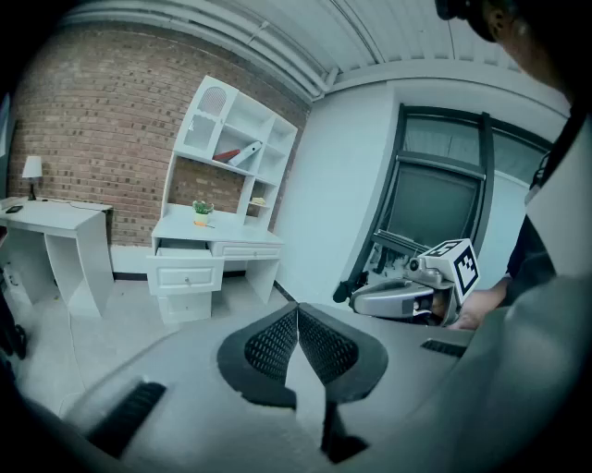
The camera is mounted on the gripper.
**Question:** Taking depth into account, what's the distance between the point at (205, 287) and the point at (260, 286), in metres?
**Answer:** about 0.930 m

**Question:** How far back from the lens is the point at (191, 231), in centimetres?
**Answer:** about 81.3 cm

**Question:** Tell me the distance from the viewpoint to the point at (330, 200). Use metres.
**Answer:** about 1.310 m

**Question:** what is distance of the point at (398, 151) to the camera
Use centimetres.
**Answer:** about 111.0 cm

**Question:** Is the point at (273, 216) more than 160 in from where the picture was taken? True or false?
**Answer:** false

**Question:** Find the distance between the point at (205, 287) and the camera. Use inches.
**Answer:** about 26.3 in

